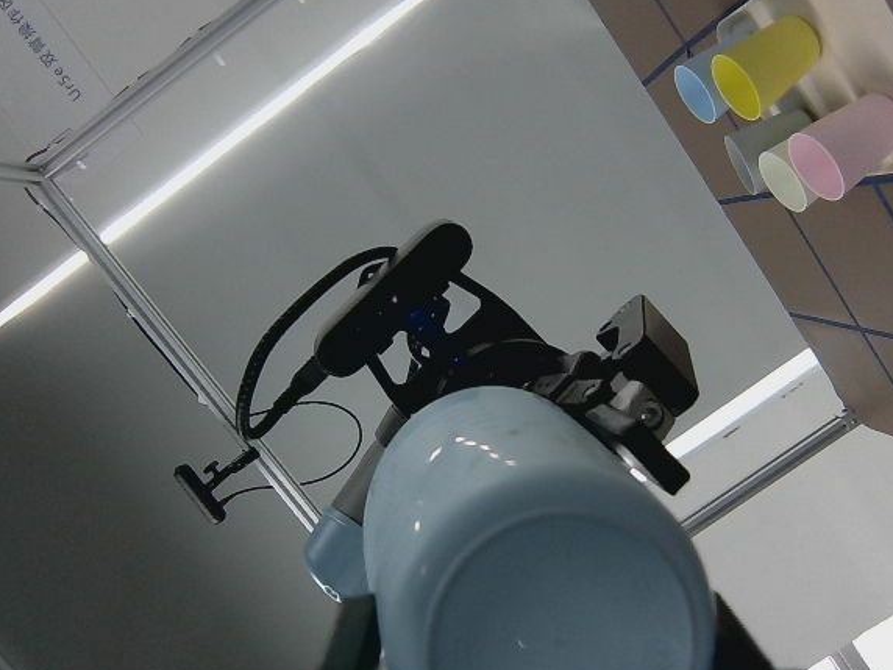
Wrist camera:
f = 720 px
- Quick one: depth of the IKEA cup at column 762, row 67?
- That's 71.2 cm.
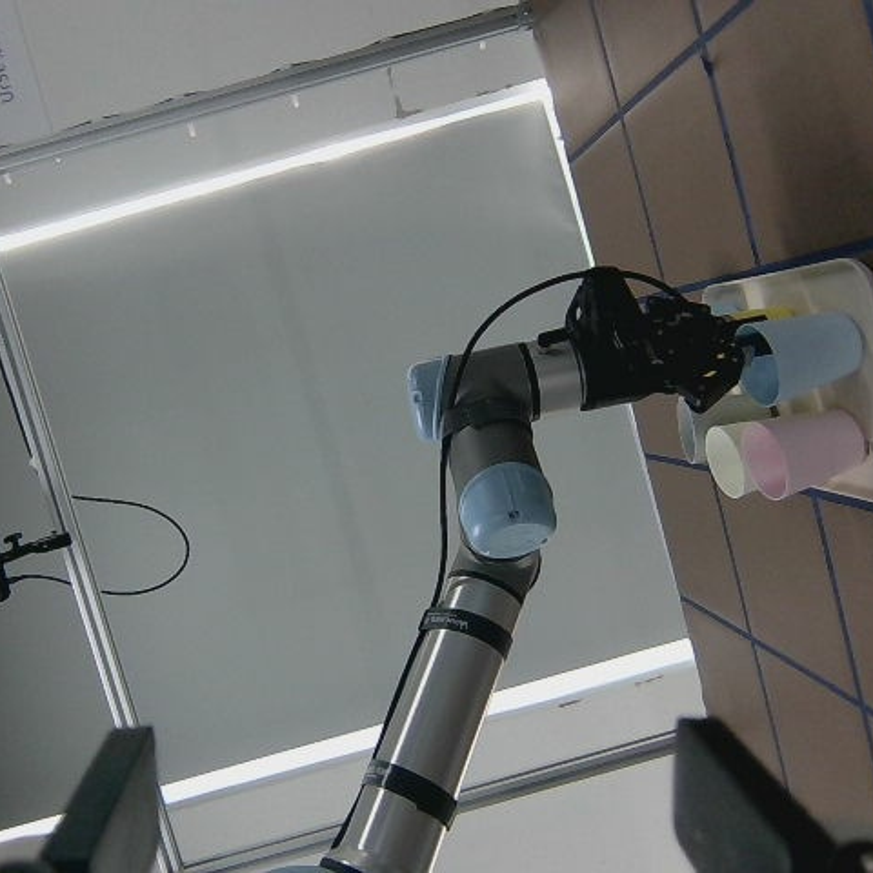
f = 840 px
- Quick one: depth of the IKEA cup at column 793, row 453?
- That's 75.0 cm.
